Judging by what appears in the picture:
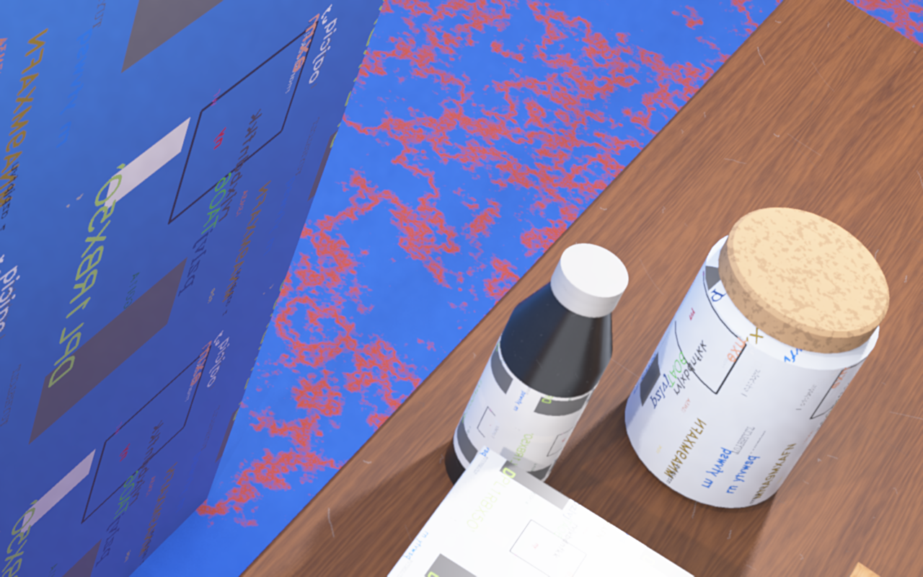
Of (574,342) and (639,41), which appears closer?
(574,342)

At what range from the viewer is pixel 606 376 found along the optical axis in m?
1.037

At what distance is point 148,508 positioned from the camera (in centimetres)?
180.6

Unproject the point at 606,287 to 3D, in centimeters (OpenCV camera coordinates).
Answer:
(6.1, 0.0, 87.2)

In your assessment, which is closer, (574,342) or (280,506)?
(574,342)

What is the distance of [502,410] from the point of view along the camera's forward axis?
91.5 cm

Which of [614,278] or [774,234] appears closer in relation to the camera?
[614,278]

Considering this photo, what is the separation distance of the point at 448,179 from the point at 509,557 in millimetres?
1531

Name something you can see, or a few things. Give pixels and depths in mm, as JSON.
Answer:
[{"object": "bottle", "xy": [544, 366], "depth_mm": 889}]

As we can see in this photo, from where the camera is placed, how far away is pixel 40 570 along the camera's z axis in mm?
1629

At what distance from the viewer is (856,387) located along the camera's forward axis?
108.7 cm

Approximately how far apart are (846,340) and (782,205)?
26.2 cm

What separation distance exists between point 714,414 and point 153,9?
42.5cm

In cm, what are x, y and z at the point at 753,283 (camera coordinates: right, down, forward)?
(12.8, -0.2, 91.7)

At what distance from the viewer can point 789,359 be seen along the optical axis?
919 millimetres

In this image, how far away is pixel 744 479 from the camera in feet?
3.210

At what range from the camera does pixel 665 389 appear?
972 millimetres

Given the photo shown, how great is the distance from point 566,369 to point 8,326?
497mm
